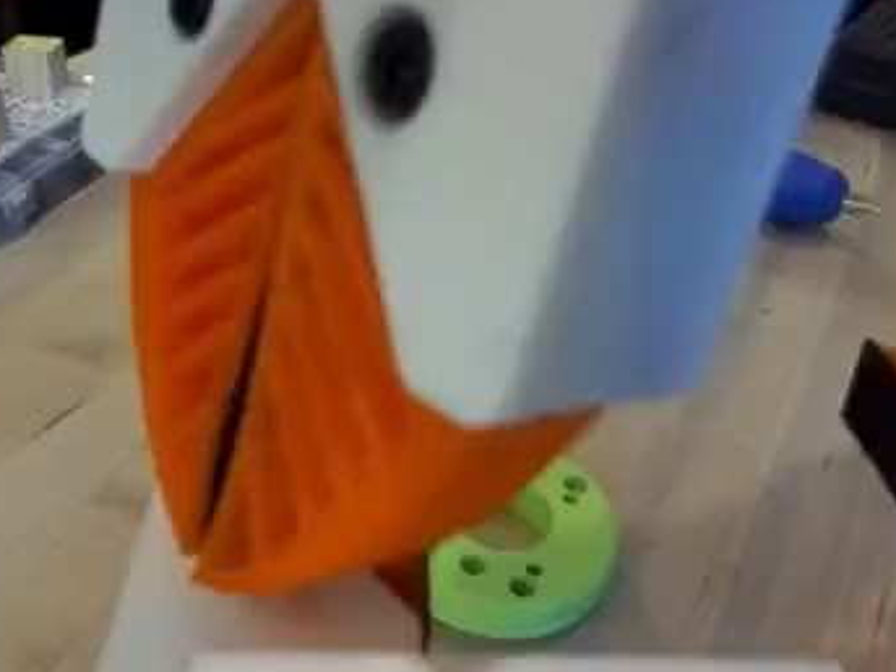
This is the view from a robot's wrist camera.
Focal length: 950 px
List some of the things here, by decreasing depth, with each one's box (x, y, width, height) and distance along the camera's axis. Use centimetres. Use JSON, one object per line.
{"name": "small wooden block", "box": [3, 36, 67, 63], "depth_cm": 58.8}
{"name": "blue screwdriver", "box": [766, 151, 114, 78], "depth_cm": 58.0}
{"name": "green plastic ring", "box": [430, 458, 187, 183], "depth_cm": 33.1}

